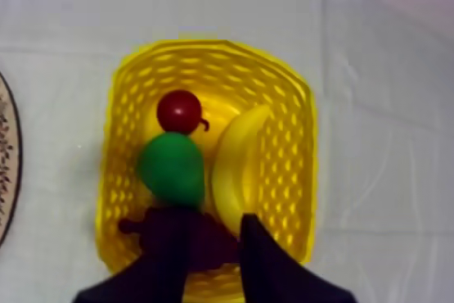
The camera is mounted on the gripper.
What's the camera depth reading for the small red fruit at (180, 108)? Give it in centimeters. Just the number. 31.1
Before the grasp: does the green fruit at (170, 163) fit within a 3 cm grip aperture? No.
Can you measure the small red fruit at (180, 108) to the banana at (237, 141)? Give it in centimeters. Just the number. 7.7
Please compute the straight-line distance between the yellow basket at (237, 78) and the green fruit at (170, 163). Give it in centimeters. Just the number. 11.0
